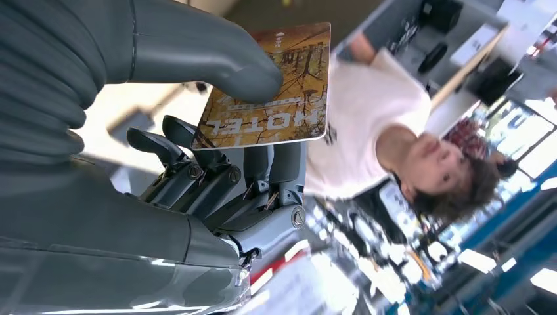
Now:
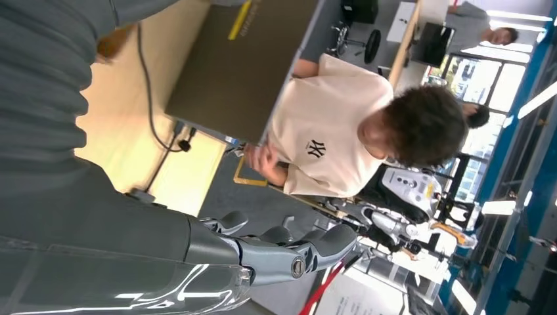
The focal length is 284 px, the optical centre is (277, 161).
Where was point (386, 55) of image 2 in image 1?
[442, 73]
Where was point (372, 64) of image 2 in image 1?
[424, 76]
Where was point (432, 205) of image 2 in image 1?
[415, 233]
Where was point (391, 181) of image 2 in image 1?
[388, 196]
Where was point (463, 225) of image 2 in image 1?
[434, 263]
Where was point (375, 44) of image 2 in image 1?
[437, 57]
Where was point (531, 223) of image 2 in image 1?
[499, 288]
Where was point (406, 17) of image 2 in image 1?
[481, 42]
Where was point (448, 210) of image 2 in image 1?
[427, 244]
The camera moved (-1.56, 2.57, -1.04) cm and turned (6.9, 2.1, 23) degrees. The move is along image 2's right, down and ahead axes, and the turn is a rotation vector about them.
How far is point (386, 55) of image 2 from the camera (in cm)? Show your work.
Match in image 1: (442, 73)
Lens distortion: small
Without the rotation = (442, 73) rotated by (-6.9, -2.1, -23) degrees = (384, 58)
Disparity in y = 58 − 55 = 3 px, too small to triangulate
Depth ≈ 270.6 cm
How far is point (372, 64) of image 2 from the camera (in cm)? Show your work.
Match in image 1: (424, 76)
Lens distortion: small
Without the rotation = (424, 76) rotated by (-6.9, -2.1, -23) degrees = (370, 67)
Disparity in y = 67 − 64 = 3 px, too small to triangulate
Depth ≈ 277.1 cm
